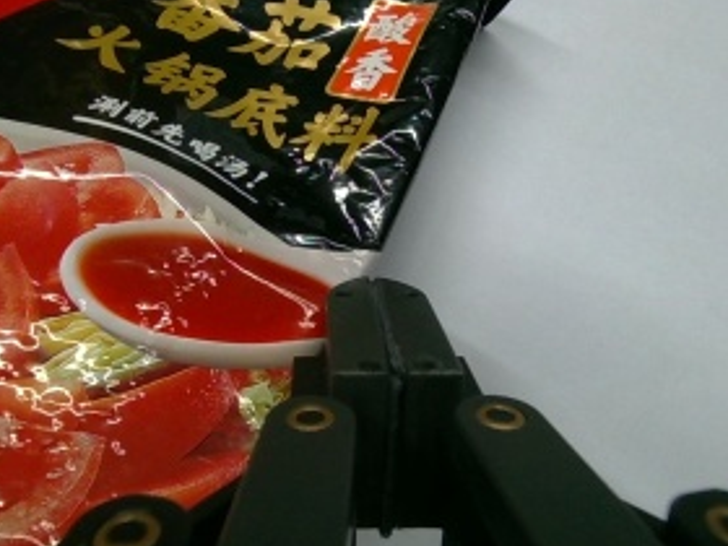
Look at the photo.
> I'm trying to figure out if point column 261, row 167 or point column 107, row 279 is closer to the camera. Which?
Of point column 107, row 279 and point column 261, row 167, the one nearer the lens is point column 107, row 279.
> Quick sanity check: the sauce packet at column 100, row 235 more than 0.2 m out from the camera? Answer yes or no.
no
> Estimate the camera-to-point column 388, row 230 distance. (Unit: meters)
The estimated depth of point column 388, row 230 from the camera is 0.11 m.
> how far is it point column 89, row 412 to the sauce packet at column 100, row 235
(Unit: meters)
The segment joining point column 89, row 412 and the sauce packet at column 100, row 235 has a length of 0.03 m.
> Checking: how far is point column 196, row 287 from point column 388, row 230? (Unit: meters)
Going straight from point column 196, row 287 to point column 388, row 230 covers 0.04 m.
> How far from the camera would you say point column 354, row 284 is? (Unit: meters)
From the viewpoint of this photo, point column 354, row 284 is 0.10 m away.
